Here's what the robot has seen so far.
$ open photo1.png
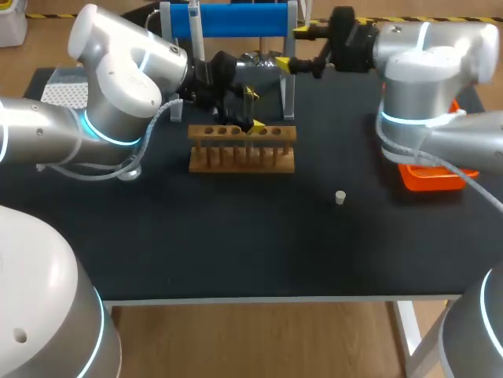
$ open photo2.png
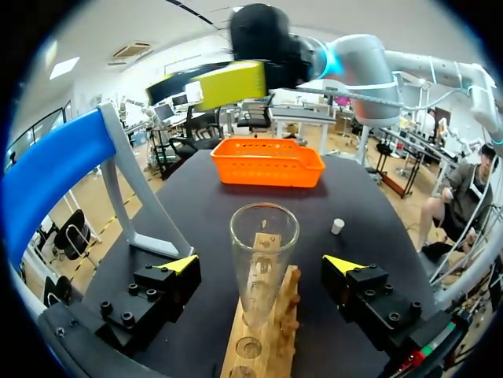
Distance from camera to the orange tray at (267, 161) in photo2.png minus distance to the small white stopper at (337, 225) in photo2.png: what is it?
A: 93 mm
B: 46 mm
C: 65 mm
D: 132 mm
A
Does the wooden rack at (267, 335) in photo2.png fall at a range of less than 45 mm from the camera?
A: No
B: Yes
A
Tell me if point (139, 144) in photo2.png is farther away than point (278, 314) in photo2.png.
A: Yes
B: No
A
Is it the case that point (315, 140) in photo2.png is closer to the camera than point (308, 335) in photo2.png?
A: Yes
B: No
B
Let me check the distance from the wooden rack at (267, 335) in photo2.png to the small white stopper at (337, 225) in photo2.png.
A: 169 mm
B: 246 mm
B
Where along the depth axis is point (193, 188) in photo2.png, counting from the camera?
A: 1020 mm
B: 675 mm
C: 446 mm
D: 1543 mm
C
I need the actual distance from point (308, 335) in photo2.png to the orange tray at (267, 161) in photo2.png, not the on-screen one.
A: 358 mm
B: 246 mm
A
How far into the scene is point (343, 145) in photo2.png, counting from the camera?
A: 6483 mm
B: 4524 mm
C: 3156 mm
C
